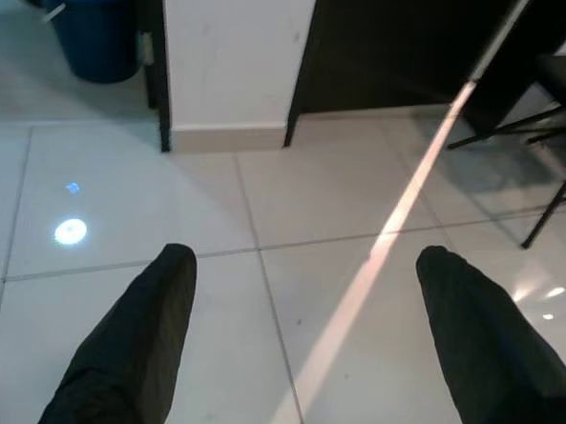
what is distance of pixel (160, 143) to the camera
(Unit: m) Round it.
1.01 m

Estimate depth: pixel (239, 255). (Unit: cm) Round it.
90 cm

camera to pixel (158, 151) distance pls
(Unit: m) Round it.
1.03 m

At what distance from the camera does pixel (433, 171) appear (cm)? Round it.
123 cm

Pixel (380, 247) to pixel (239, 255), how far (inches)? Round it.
15 in

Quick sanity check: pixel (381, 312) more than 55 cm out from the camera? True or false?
true

